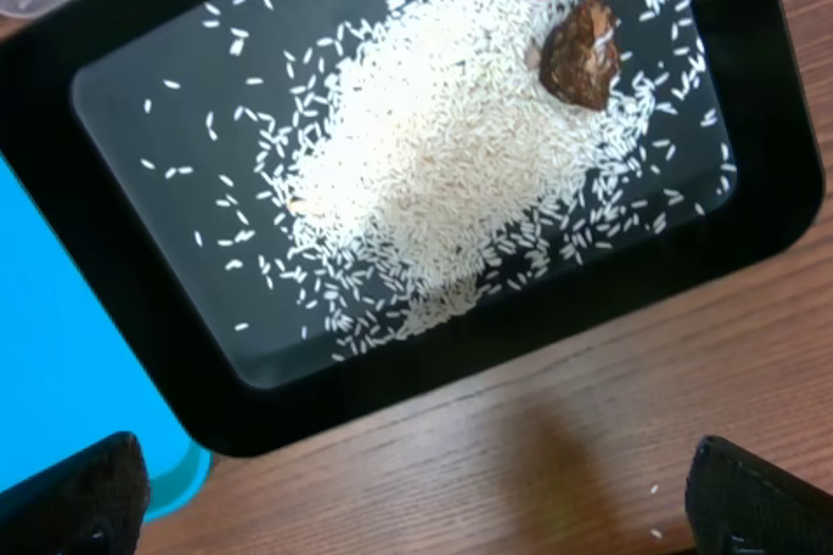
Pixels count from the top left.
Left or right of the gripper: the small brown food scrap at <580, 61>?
right

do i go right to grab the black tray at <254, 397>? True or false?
False.

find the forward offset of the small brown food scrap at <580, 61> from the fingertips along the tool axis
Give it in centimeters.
13.9

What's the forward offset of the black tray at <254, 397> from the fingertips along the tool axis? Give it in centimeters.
15.0

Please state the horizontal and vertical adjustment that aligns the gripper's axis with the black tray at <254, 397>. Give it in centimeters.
left by 7.9, then down by 10.5

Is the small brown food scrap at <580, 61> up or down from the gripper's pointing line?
up

